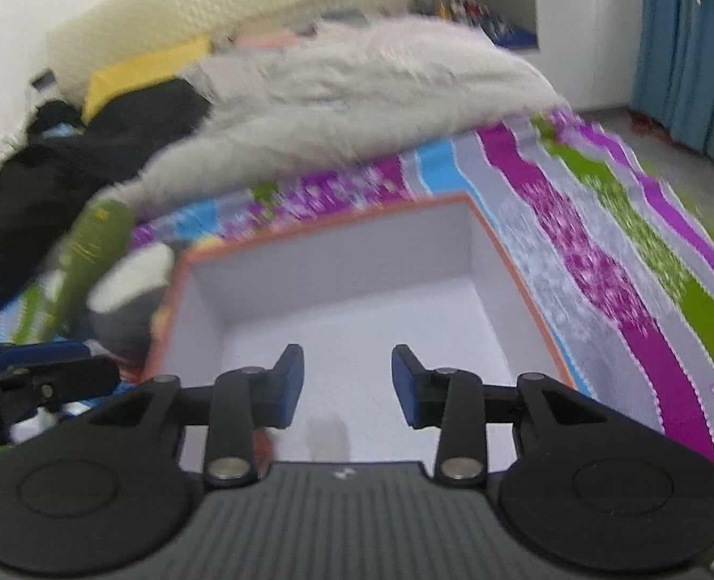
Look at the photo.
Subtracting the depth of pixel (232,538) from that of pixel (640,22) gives 123.8 cm.
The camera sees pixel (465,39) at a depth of 96.5 cm.
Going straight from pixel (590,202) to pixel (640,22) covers 184.9 cm.
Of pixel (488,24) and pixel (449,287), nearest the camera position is pixel (449,287).
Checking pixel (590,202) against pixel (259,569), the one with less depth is pixel (259,569).
